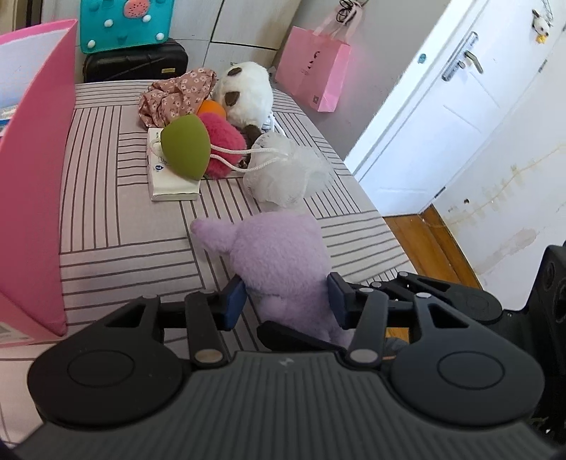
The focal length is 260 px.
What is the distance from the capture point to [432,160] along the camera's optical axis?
3.598ft

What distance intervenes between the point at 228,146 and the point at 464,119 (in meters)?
1.13

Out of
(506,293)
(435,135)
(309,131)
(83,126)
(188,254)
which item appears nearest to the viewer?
(188,254)

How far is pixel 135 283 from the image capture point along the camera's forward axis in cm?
15.6

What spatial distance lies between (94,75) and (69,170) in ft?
2.11

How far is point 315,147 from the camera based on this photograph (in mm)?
352

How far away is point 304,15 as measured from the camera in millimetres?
889

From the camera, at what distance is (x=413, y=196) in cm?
135.9

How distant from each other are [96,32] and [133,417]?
2.912 feet

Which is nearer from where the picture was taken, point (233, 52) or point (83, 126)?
point (83, 126)

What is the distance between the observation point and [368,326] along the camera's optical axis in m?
0.08

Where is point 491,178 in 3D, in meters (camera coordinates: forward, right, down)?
(1.181, 1.201, -0.232)

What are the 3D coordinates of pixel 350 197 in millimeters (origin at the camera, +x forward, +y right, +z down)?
(314, 80, -25)

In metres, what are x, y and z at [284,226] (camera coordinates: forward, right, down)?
(0.160, 0.000, 0.005)

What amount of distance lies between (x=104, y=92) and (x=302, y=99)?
748mm

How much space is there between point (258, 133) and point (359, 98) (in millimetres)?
625

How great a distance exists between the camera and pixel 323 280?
0.15 m

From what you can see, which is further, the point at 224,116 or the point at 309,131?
the point at 309,131

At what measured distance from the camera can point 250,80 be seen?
0.872 ft

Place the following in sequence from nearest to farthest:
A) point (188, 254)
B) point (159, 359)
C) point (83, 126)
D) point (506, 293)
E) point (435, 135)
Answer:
point (159, 359) < point (188, 254) < point (83, 126) < point (435, 135) < point (506, 293)

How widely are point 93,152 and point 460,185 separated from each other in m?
1.73

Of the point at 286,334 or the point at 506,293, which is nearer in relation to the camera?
the point at 286,334

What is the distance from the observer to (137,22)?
524 millimetres
